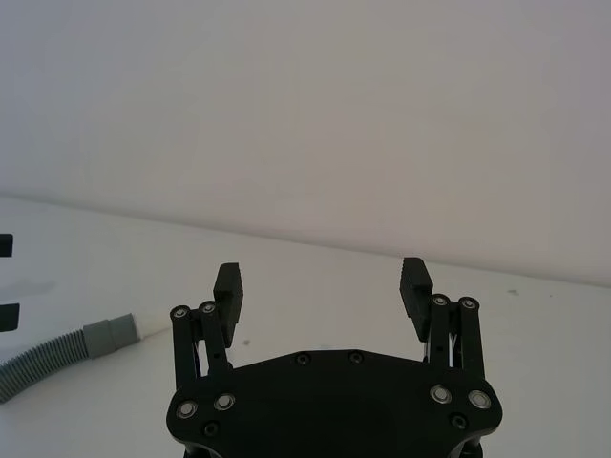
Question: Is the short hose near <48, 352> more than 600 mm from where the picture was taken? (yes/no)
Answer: No

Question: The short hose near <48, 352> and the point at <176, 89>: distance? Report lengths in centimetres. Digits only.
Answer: 32.2

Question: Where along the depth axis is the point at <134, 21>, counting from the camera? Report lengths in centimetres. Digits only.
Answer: 43.5

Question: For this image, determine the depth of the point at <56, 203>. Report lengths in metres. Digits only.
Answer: 0.595

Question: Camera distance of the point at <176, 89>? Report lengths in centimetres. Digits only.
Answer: 46.4

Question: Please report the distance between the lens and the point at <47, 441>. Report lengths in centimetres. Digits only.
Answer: 27.0

